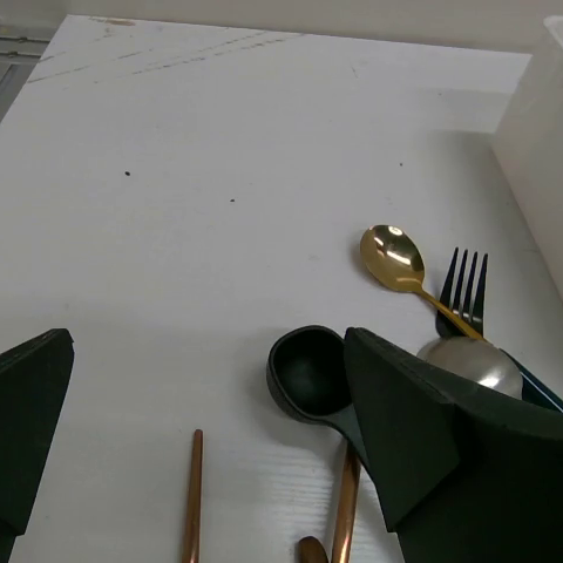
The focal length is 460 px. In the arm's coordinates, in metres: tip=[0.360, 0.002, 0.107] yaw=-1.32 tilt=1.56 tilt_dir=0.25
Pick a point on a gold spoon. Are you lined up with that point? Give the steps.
Gold spoon: at (392, 258)
Where the gripper would land if it went straight down: (203, 441)
Gap right in the image ≈ 0.112 m
Gap up in the image ≈ 0.106 m
Image right, in the arm's axes = (cos(yaw), sin(yaw)) = (cos(-1.32), sin(-1.32)) = (0.248, -0.969)
Image up, in the arm's axes = (-sin(yaw), cos(yaw)) = (0.969, 0.248)
Move = gap right × image right + gap up × image up = 0.112 × (0.248, -0.969) + 0.106 × (0.969, 0.248) = (0.130, -0.082) m
Target = tip + move = (0.360, 0.002) + (0.130, -0.082) = (0.490, -0.080) m
Length of the move = √(0.130² + (-0.082)²) = 0.154 m
Lined up (within 0.02 m)? 0.154 ≥ 0.02, so no
